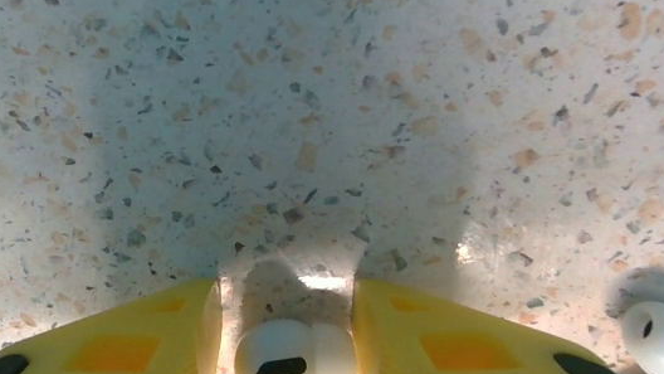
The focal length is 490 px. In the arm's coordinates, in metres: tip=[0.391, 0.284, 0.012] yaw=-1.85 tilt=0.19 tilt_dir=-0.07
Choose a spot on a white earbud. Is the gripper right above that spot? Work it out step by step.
White earbud: pixel (292, 362)
Where the gripper would land: (285, 304)
Error right in the image ~ 0.002 m
Error up in the image ~ -0.003 m
Image right, in the arm's axes = (cos(yaw), sin(yaw)) = (cos(-1.85), sin(-1.85)) = (-0.276, -0.961)
Image up, in the arm's axes = (-sin(yaw), cos(yaw)) = (0.961, -0.276)
Move = error right * image right + error up * image up = 0.002 * (-0.276, -0.961) + (-0.003) * (0.961, -0.276) = (-0.003, -0.001) m
Target = tip + move = (0.391, 0.284) + (-0.003, -0.001) = (0.388, 0.283) m
Distance to move = sqrt((-0.003)**2 + (-0.001)**2) = 0.003 m
Lined up (within 0.02 m)? 0.003 < 0.02, so yes
